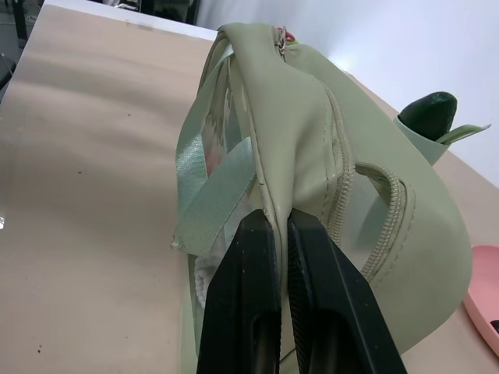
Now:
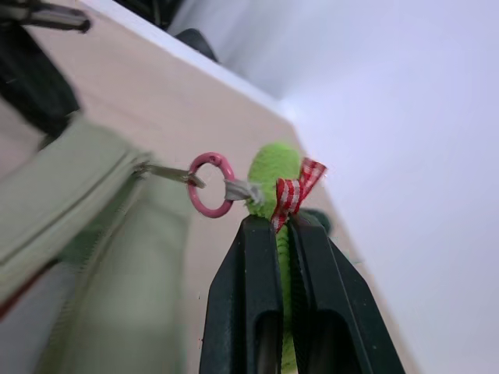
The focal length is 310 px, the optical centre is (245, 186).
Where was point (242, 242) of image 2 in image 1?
on the gripper
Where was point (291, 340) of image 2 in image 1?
on the gripper
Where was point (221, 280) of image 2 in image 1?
on the gripper
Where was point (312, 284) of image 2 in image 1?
on the gripper
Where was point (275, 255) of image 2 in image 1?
on the gripper
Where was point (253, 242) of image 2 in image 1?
on the gripper
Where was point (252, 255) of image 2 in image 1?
on the gripper
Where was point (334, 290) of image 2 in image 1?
on the gripper
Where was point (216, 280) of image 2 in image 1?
on the gripper
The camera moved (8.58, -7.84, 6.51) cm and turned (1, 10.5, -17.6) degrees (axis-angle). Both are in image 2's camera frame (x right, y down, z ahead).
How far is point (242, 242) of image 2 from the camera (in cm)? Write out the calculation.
In image 1: it moves with the camera, so can't triangulate
Depth ≈ 7.5 cm
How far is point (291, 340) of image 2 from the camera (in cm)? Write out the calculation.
In image 1: it moves with the camera, so can't triangulate
Depth ≈ 7.5 cm
